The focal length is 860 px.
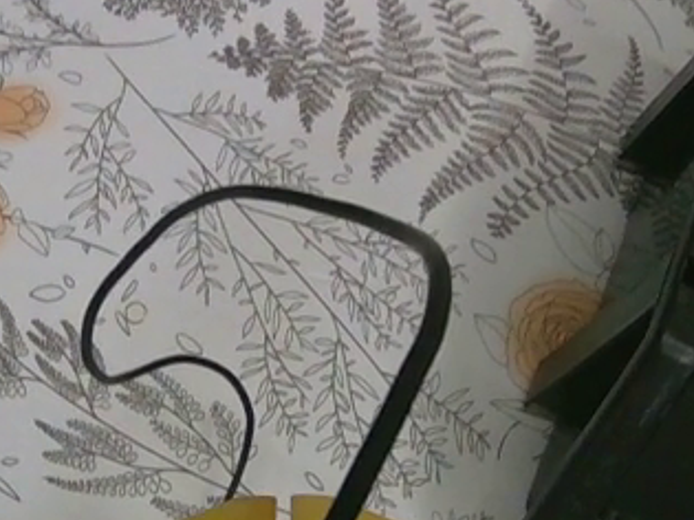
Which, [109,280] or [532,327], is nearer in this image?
[109,280]

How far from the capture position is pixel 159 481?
0.207 m

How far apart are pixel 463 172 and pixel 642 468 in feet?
0.316

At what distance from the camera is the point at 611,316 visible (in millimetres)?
203

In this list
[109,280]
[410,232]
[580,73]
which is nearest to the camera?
[109,280]

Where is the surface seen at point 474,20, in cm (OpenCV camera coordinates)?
(4.3, -8.1, 29.3)

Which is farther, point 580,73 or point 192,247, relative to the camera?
point 580,73

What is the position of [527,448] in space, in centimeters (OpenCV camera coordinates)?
(4.7, 4.9, 23.1)

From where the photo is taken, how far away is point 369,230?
250 millimetres

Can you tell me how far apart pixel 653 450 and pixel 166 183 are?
0.150 meters

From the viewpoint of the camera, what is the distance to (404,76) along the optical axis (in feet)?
0.909

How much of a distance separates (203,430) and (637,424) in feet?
0.337

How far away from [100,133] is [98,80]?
0.019 m

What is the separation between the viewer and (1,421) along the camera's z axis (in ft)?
0.671

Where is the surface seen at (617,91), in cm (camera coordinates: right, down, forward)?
(8.9, -5.6, 29.2)

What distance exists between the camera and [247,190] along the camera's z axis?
241 mm

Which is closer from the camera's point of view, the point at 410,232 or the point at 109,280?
the point at 109,280

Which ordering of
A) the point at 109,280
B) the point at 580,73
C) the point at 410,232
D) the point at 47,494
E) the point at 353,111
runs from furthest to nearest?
1. the point at 580,73
2. the point at 353,111
3. the point at 410,232
4. the point at 109,280
5. the point at 47,494

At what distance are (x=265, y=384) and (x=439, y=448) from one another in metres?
0.048

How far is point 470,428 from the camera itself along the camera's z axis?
23.0cm

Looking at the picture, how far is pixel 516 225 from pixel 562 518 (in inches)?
4.11

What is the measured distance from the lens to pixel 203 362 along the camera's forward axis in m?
0.222

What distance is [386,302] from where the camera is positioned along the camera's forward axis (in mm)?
241
